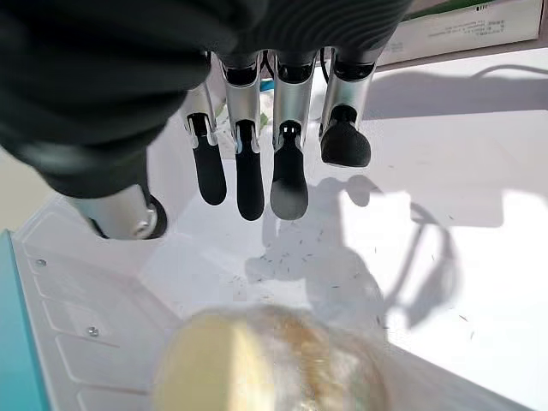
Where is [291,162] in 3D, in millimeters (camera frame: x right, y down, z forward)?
(9, -21, 120)

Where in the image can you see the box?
(462, 30)

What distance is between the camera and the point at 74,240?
229 mm

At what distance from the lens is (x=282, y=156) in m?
0.121

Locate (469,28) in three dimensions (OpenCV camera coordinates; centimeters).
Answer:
(15.5, -14.0, 20.4)

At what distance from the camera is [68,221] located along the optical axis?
0.745 feet

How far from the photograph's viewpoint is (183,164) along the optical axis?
29.4 centimetres

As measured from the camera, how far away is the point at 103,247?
24.4 centimetres

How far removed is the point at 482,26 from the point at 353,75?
0.185 meters

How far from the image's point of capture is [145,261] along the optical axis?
26.9cm

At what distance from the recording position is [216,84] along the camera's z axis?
0.297 metres

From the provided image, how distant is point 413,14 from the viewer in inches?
8.67
